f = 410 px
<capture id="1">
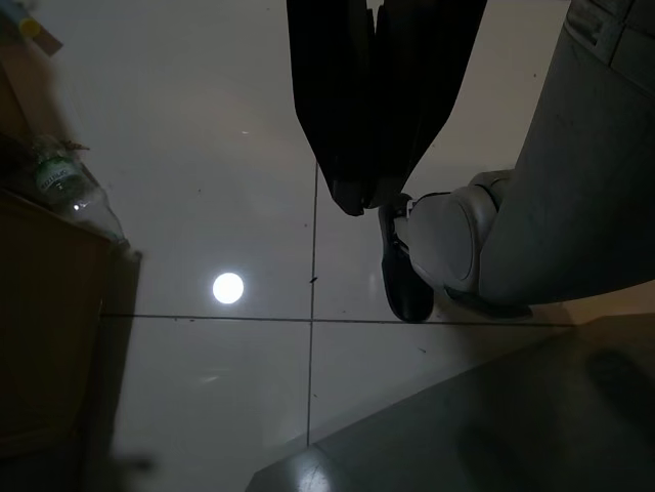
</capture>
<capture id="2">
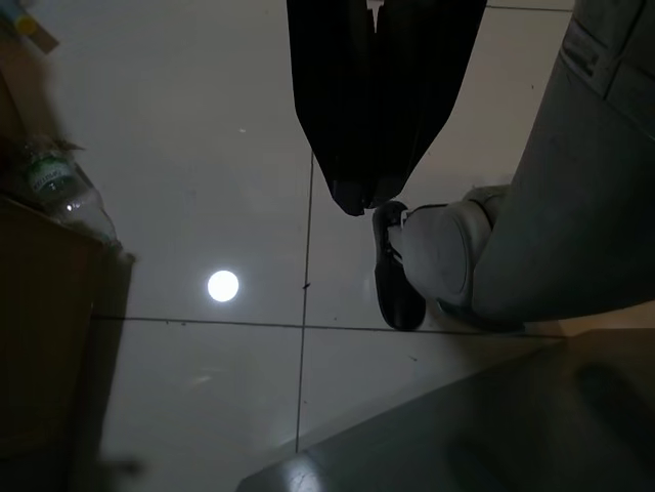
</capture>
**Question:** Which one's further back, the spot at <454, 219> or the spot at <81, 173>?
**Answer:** spot at <81, 173>

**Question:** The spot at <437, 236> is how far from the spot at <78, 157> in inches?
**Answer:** 22.9

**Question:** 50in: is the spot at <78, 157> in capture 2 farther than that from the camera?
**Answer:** no

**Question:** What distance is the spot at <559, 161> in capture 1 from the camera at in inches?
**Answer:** 5.4

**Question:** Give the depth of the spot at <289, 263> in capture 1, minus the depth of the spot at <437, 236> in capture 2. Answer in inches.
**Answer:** 13.4

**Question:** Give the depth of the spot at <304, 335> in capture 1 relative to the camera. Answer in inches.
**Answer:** 23.1

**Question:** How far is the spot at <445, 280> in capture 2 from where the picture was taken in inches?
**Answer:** 10.5

